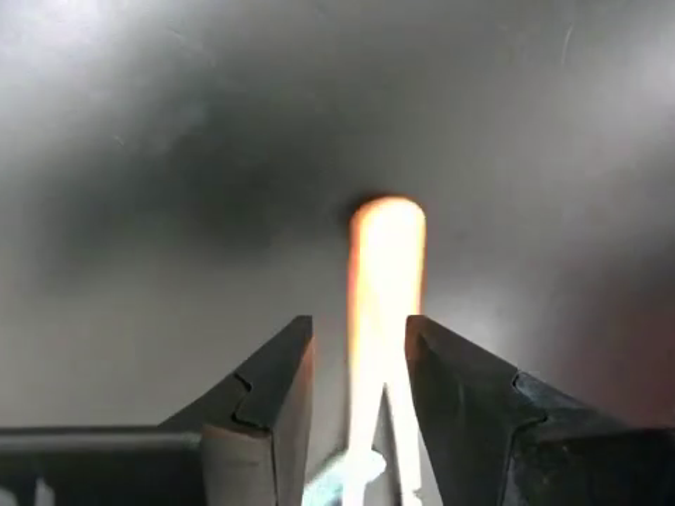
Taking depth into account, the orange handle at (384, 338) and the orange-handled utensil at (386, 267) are 1.0in apart.
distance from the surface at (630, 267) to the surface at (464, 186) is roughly 3.5in
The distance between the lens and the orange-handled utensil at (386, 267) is 5.5in.
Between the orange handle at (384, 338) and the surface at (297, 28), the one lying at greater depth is the orange handle at (384, 338).
